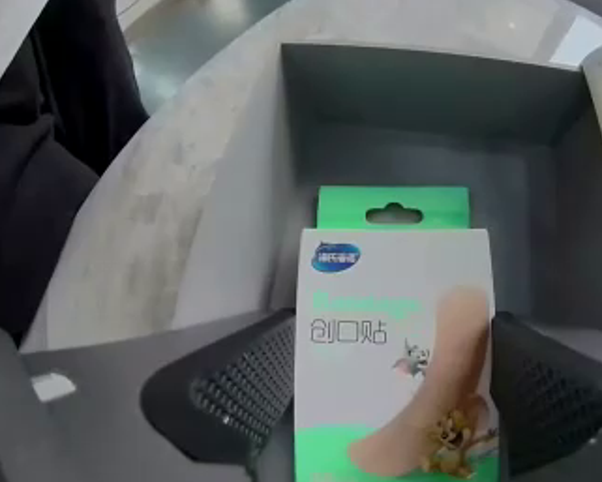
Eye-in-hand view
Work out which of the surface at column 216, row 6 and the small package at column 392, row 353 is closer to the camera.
the small package at column 392, row 353
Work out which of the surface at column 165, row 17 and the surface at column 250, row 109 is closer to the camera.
the surface at column 250, row 109
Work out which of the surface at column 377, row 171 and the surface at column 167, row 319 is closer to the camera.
the surface at column 377, row 171
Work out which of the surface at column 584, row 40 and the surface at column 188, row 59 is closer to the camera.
the surface at column 584, row 40
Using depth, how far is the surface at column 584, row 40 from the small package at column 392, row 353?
26.3 cm
